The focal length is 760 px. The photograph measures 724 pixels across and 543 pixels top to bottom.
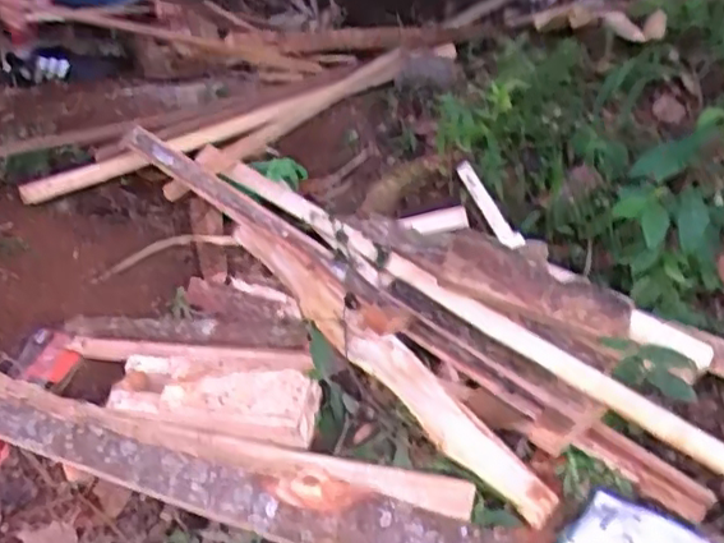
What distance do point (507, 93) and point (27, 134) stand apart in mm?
886

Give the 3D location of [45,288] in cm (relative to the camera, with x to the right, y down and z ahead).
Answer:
(-48.7, 2.6, 116.9)

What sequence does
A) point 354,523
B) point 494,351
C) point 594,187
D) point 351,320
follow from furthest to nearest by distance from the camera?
point 594,187, point 351,320, point 494,351, point 354,523

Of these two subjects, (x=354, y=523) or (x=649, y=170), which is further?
(x=649, y=170)

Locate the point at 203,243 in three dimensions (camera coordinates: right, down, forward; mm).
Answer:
(-261, -46, 1256)

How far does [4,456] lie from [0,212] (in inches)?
19.36

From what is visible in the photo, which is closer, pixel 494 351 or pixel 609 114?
pixel 494 351

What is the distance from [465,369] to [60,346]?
22.70 inches

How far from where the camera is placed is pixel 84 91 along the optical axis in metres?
1.529

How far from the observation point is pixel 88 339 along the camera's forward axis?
108.3 cm

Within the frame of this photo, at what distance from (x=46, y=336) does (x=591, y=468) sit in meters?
0.760

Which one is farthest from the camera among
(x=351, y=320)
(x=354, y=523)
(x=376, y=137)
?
(x=376, y=137)

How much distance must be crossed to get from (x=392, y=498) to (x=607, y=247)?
0.541m

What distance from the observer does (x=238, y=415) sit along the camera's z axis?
942mm

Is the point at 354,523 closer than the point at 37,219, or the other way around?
the point at 354,523

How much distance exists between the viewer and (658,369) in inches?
34.02

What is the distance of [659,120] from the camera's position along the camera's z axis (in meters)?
1.436

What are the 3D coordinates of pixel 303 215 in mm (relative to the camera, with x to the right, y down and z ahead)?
(-93, -89, 1210)

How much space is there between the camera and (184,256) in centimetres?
124.9

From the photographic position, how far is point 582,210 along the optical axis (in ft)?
3.922

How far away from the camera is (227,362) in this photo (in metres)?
1.025

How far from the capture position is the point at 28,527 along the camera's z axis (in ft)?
2.883

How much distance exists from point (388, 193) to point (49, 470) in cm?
67.7
